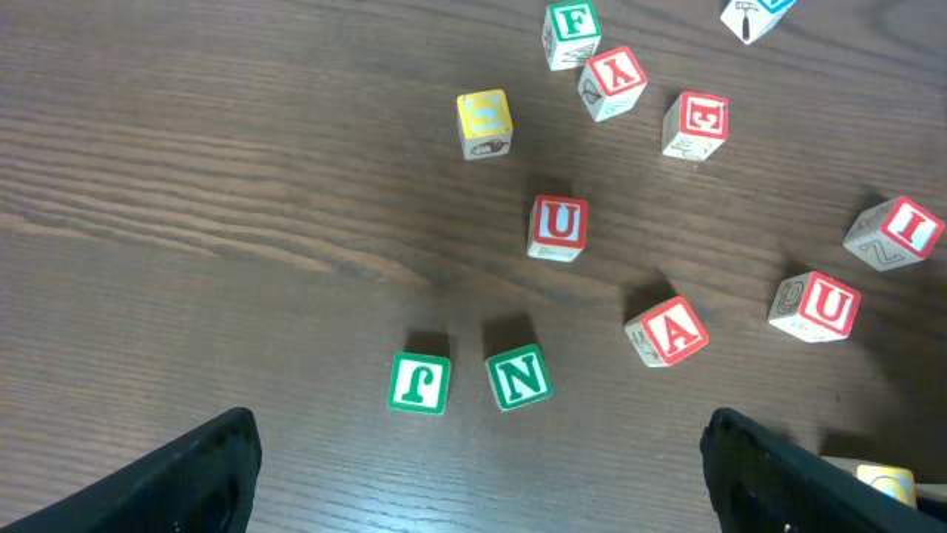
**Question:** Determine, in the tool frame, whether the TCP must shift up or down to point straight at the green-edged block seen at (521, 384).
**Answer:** down

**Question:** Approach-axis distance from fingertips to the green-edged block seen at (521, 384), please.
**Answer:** 132 millimeters

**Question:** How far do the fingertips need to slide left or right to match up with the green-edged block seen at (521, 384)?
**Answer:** right 24 millimeters

